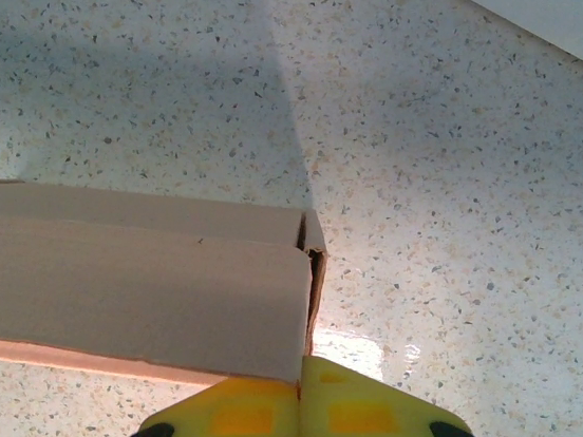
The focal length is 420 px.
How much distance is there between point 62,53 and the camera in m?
0.20

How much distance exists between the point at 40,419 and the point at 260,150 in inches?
7.63

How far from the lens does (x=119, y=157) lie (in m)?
0.21

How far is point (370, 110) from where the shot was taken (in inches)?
7.76

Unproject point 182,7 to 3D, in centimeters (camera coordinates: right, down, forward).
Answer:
(-5.2, -9.9, 19.6)

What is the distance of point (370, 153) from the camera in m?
0.20

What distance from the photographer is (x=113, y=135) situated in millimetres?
205

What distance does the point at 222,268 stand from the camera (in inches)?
3.82

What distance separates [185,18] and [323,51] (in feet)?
0.22

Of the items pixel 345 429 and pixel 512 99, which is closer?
pixel 345 429

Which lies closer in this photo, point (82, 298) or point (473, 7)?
point (82, 298)

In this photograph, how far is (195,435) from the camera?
0.06 metres

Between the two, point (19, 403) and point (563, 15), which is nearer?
point (563, 15)

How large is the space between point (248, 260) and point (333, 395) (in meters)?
0.04

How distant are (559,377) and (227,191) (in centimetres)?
19.5

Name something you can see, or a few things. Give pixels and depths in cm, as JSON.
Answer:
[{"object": "box", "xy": [124, 285], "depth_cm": 8.9}]

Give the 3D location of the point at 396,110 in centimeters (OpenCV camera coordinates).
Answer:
(5.0, -5.1, 19.7)

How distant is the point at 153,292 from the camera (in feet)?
0.29
